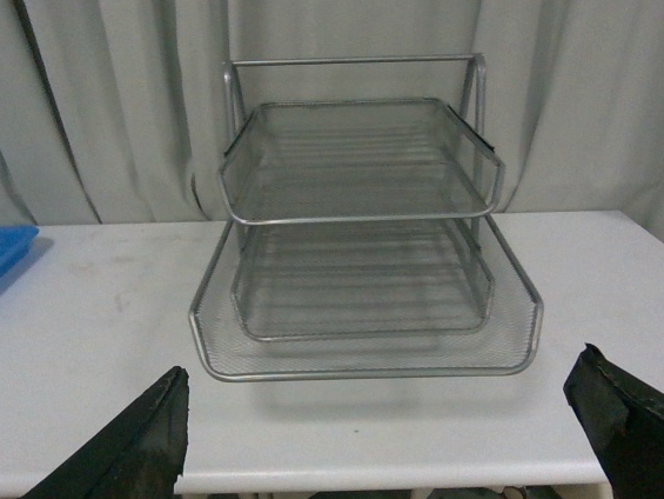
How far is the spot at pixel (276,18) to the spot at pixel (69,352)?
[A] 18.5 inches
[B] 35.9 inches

A

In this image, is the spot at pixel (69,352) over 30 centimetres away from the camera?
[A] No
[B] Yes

B

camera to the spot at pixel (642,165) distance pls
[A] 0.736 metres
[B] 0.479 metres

A

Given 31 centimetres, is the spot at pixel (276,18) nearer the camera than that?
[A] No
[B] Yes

A

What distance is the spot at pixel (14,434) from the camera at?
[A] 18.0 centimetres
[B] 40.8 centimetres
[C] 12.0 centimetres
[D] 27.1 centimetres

B

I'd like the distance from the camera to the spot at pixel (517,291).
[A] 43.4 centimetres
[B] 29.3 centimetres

A

